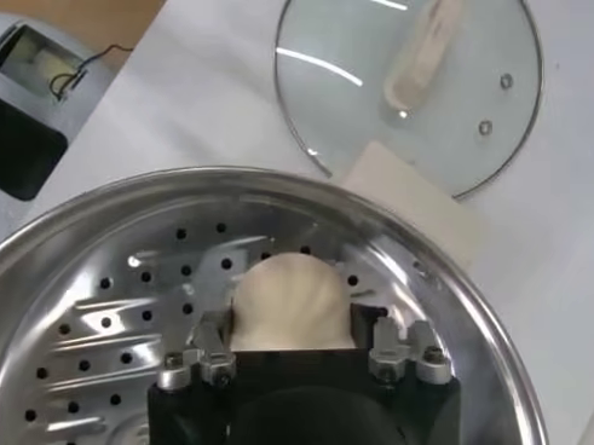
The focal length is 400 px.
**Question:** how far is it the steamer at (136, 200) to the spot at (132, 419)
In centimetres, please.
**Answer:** Roughly 13.5 cm.

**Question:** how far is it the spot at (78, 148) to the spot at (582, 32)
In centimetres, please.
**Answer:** Roughly 55.2 cm.

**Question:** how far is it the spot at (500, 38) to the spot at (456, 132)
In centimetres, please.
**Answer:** Roughly 11.7 cm.

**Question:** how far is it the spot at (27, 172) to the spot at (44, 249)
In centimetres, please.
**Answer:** Roughly 75.0 cm.

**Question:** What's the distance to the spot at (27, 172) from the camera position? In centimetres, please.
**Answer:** The spot at (27, 172) sits about 80.3 cm away.

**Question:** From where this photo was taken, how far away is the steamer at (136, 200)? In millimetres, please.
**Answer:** It's roughly 210 mm from the lens.

